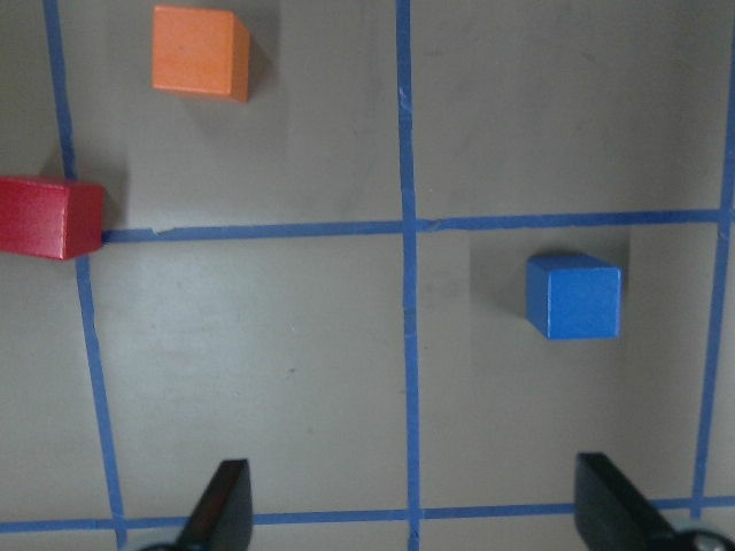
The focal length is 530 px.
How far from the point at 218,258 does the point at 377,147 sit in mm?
143

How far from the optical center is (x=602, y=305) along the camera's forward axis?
356mm

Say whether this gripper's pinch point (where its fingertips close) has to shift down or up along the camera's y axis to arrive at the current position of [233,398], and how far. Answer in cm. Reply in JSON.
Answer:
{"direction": "down", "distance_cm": 4.0}

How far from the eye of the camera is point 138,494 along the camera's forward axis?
43.6 centimetres

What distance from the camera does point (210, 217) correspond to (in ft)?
1.29

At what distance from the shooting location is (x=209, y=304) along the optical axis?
40.6 cm

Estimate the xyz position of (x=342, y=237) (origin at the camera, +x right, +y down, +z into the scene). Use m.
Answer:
(-0.020, -0.029, 0.397)

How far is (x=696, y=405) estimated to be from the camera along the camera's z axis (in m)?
0.43

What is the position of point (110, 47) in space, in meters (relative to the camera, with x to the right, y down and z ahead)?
(-0.180, -0.158, 0.369)

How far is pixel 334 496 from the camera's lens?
438 millimetres

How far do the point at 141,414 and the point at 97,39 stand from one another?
0.917ft

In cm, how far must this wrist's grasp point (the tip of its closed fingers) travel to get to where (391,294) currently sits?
24.9

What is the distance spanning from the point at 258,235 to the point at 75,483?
0.26m

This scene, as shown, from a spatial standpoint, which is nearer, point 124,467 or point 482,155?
point 482,155

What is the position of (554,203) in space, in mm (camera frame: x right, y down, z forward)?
(136, -53, 393)

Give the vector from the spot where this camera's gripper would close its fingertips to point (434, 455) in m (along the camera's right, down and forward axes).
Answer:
(0.041, 0.088, 0.272)

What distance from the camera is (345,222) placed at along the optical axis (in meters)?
0.40

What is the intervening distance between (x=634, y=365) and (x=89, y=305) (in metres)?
0.42

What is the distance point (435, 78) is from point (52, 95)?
10.66 inches

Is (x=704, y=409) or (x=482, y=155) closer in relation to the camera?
(x=482, y=155)

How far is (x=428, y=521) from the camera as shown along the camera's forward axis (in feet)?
1.46

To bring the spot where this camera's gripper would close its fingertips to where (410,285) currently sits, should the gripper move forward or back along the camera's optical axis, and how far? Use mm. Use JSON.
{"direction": "forward", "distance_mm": 244}

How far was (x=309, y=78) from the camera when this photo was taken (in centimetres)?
37.4

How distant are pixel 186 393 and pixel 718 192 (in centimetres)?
43.1
